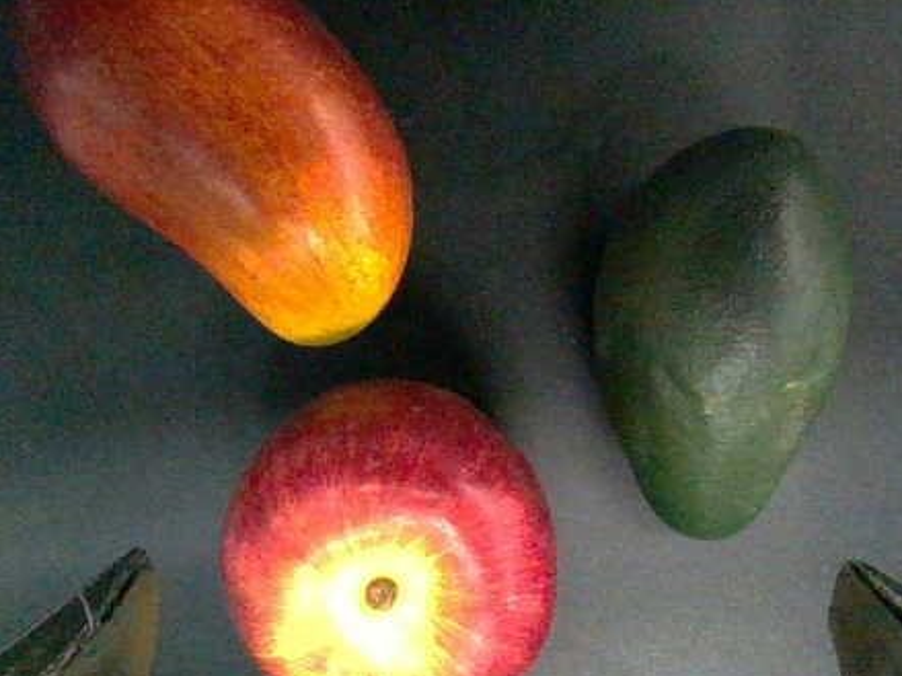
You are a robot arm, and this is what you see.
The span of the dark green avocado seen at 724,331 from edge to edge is 0.054 m.
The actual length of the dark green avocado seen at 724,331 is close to 0.095 m.
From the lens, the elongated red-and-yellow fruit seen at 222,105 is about 0.171 m away.
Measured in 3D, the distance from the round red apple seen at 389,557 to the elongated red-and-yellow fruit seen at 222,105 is 0.100 m.
